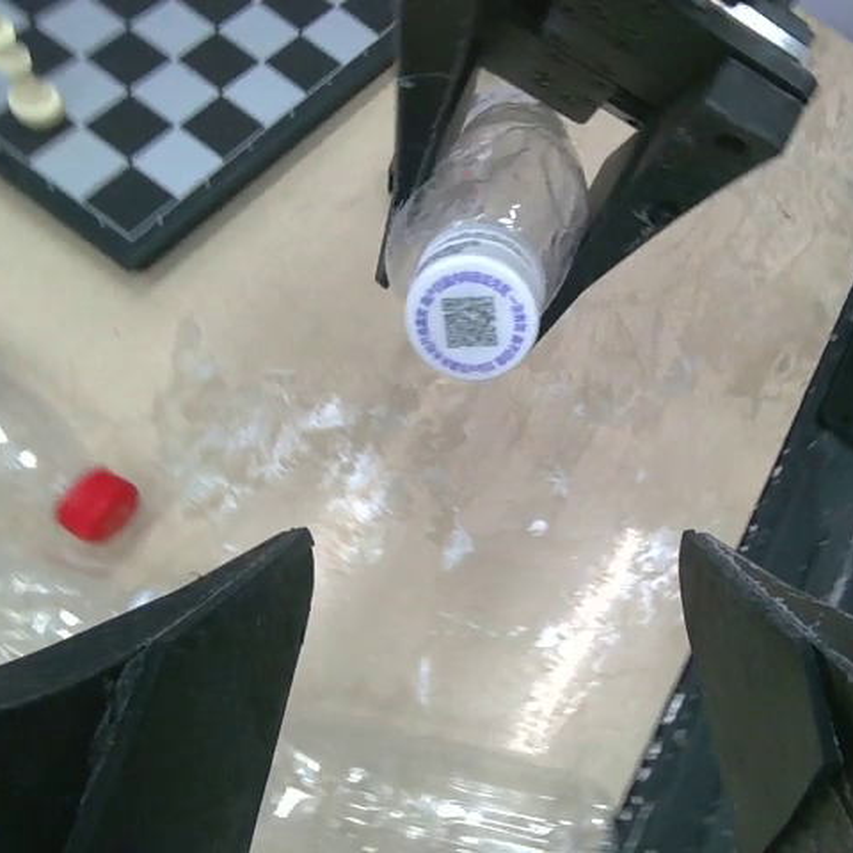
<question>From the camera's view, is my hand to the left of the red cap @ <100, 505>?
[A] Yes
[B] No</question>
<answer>B</answer>
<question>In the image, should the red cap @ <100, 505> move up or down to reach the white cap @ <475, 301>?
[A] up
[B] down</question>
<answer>A</answer>
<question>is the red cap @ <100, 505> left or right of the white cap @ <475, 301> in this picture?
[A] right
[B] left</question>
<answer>B</answer>
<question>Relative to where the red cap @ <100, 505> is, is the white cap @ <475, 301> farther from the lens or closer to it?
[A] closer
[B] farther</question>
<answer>A</answer>
